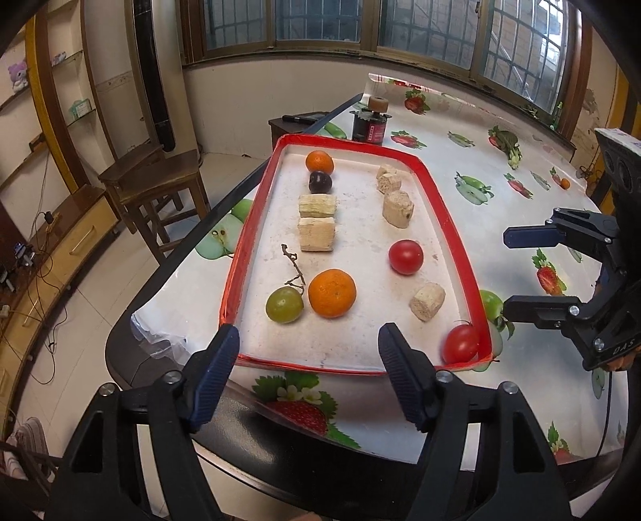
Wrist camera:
- After trading the spots of the red tomato at (406, 254) and the green grape at (283, 306), which way would the red tomato at (406, 254) have moved in the picture, right or left?
- left
- Told to pick the object farther left in the photo, which should the robot choose: the red tomato at (406, 254) or the green grape at (283, 306)?
- the green grape
